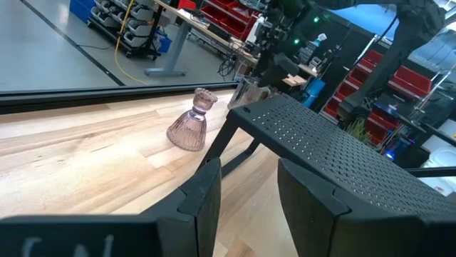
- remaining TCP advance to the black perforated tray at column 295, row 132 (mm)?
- 151 mm
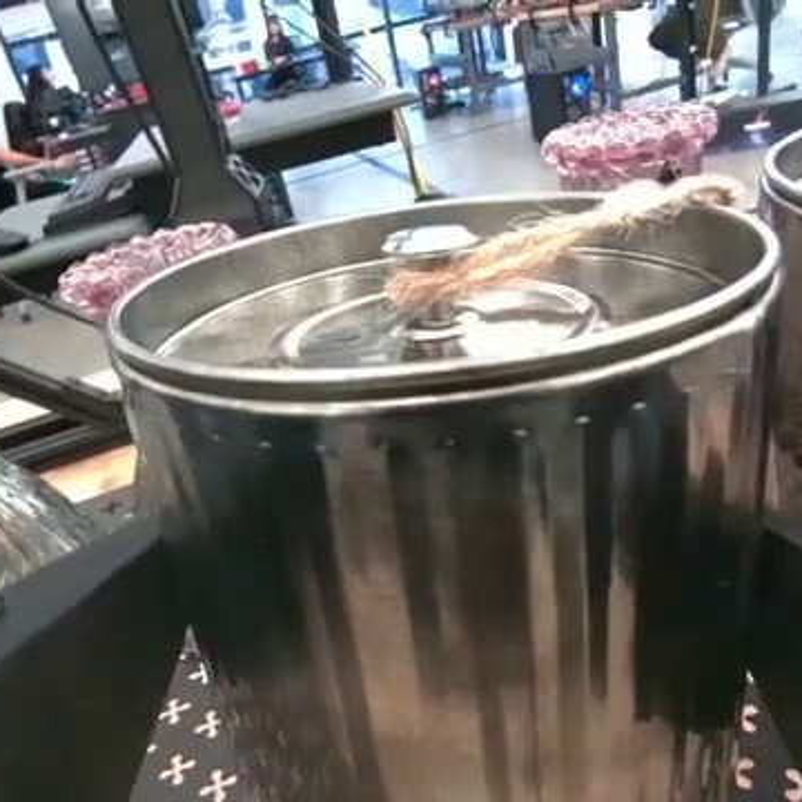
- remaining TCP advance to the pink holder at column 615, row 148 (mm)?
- 75 mm
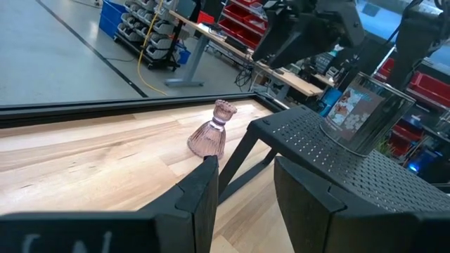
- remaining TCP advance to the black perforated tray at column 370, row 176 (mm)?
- 123 mm
